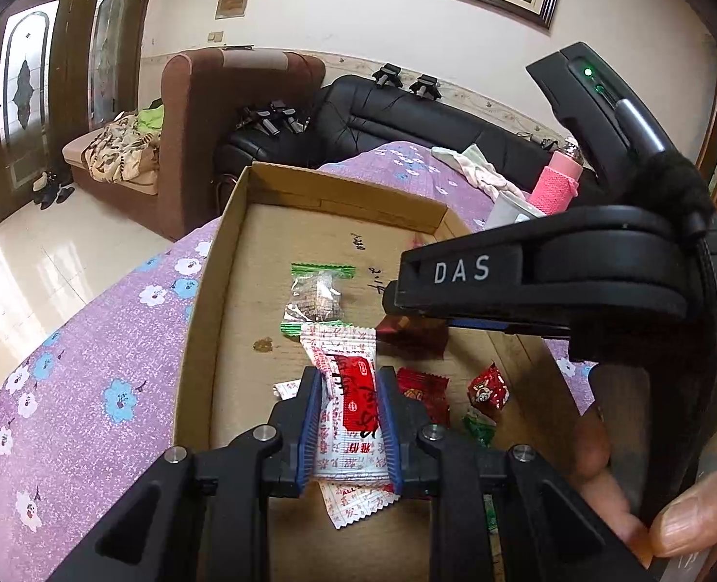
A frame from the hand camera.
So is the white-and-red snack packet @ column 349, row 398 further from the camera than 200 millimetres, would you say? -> no
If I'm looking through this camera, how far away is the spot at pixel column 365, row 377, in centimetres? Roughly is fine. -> I'd say 11 centimetres.
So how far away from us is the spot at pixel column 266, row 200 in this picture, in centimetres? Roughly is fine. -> Approximately 25 centimetres.
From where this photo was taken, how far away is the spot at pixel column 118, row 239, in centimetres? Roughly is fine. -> That's 120 centimetres.
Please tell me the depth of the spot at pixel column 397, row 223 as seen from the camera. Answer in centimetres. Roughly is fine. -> Looks like 30 centimetres.
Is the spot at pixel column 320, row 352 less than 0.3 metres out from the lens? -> yes
